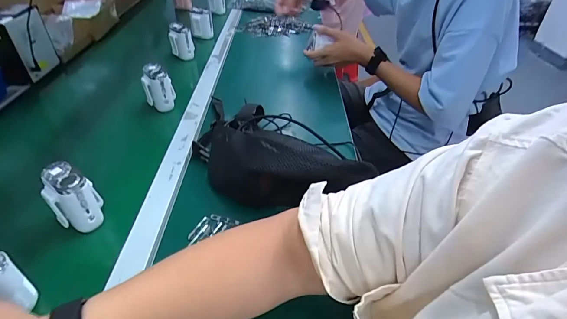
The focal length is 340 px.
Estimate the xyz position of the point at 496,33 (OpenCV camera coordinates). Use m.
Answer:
(0.419, -0.248, 0.666)

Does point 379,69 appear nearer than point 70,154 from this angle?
Yes

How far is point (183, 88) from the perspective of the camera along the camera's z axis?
3.108 ft

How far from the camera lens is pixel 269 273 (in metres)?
0.32

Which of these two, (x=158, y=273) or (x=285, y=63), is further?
(x=285, y=63)

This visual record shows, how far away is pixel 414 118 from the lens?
2.867 feet

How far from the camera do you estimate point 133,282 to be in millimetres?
300

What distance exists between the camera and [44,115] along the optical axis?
0.88 m

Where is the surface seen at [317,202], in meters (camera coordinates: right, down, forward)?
(0.030, 0.039, 0.307)

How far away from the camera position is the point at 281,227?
33.7 cm

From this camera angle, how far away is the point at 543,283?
177 mm

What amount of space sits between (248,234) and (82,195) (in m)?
0.25

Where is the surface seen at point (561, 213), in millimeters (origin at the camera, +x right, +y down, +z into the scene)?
(152, 30, 186)

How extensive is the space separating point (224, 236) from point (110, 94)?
961 mm

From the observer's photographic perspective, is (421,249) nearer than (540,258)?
No

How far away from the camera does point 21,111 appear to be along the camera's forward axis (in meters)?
0.81

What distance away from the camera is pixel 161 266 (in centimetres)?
31.1

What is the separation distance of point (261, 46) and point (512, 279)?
1.09 metres

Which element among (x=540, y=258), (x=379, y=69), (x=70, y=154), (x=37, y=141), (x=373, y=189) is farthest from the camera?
(x=70, y=154)

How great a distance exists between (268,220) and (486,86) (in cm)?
66.1

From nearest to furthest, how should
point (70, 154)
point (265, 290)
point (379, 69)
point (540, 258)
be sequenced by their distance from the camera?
point (540, 258)
point (265, 290)
point (379, 69)
point (70, 154)

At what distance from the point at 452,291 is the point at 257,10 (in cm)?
126.1

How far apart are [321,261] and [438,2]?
0.65 m
